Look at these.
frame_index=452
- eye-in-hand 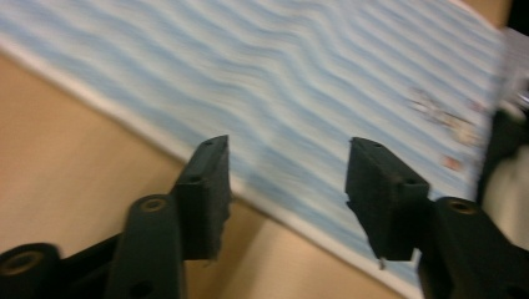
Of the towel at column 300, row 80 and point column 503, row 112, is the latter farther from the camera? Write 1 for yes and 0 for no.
1
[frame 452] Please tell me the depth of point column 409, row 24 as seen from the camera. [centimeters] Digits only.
23.5
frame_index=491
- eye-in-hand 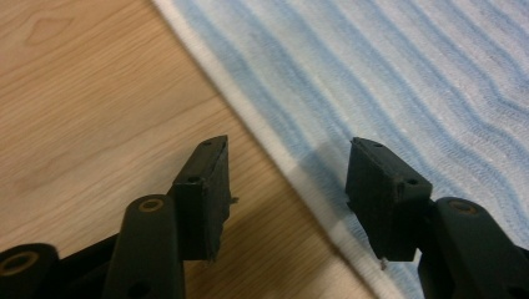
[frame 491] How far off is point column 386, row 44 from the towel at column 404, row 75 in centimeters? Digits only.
1.9
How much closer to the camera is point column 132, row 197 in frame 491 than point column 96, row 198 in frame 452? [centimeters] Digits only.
3.5
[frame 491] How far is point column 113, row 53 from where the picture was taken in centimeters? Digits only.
12.0
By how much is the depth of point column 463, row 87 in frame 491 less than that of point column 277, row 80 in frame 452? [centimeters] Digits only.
5.1
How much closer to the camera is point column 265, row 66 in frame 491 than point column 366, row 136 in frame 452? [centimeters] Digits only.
6.2
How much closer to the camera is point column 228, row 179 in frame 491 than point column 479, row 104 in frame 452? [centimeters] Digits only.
11.4
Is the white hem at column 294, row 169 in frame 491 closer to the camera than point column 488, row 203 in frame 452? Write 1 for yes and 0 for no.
1
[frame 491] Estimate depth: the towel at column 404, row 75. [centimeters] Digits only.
13.4
